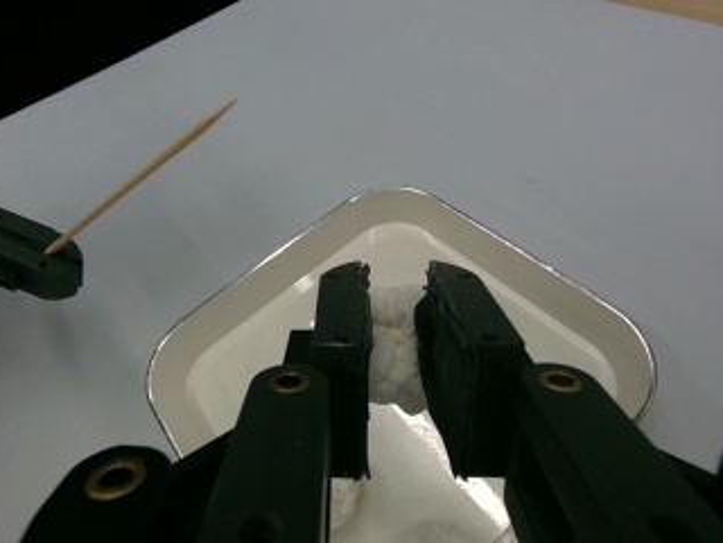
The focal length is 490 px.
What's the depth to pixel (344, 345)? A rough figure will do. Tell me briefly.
Pixel (344, 345) has a depth from the camera of 8 centimetres.

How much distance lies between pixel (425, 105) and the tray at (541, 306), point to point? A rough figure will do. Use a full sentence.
The vector from pixel (425, 105) to the tray at (541, 306) has a length of 17 centimetres.

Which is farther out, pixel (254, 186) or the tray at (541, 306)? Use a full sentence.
Seen from the camera, of pixel (254, 186) and the tray at (541, 306) the further one is pixel (254, 186).

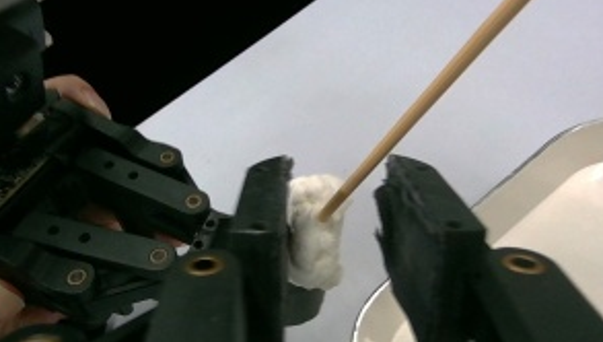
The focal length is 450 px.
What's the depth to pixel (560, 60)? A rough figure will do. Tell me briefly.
Pixel (560, 60) has a depth from the camera of 24 centimetres.

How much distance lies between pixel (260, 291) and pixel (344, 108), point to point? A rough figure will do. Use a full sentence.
The vector from pixel (260, 291) to pixel (344, 108) has a length of 25 centimetres.

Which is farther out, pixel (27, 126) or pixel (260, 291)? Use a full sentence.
Seen from the camera, of pixel (27, 126) and pixel (260, 291) the further one is pixel (27, 126).

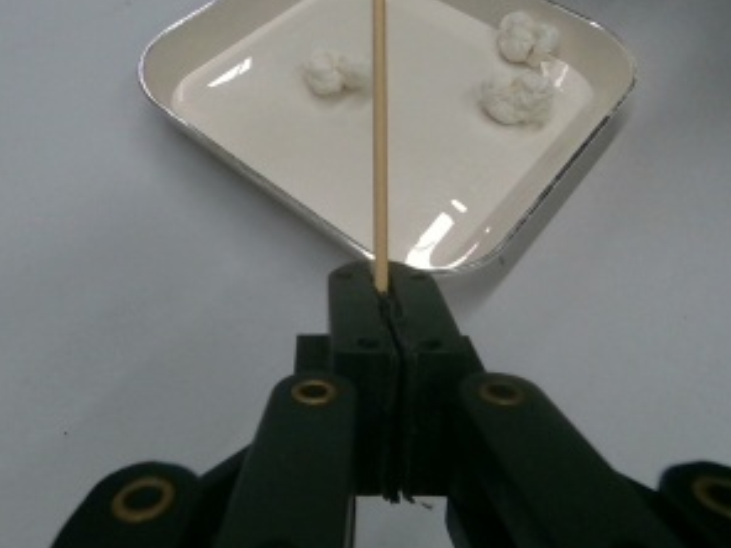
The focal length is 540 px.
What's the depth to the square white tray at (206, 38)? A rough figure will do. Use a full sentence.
The square white tray at (206, 38) has a depth from the camera of 21 centimetres.

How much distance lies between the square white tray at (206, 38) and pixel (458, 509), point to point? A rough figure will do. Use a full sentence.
The vector from the square white tray at (206, 38) to pixel (458, 509) has a length of 20 centimetres.

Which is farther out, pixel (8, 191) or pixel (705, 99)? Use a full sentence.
Seen from the camera, of pixel (8, 191) and pixel (705, 99) the further one is pixel (705, 99).

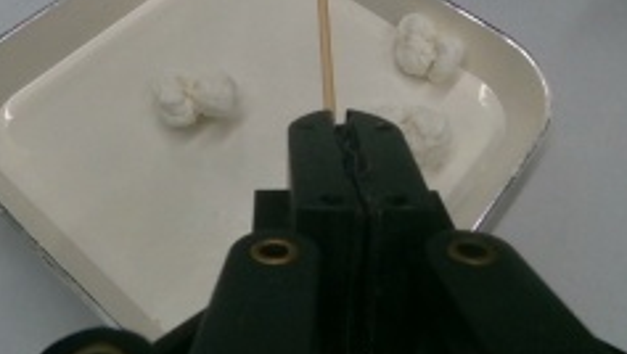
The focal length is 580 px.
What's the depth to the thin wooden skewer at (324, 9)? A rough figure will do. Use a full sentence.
The thin wooden skewer at (324, 9) has a depth from the camera of 21 centimetres.

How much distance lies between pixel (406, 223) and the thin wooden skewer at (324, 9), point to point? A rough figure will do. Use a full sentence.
The vector from pixel (406, 223) to the thin wooden skewer at (324, 9) has a length of 15 centimetres.

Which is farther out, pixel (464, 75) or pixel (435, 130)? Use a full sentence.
Seen from the camera, of pixel (464, 75) and pixel (435, 130) the further one is pixel (464, 75).

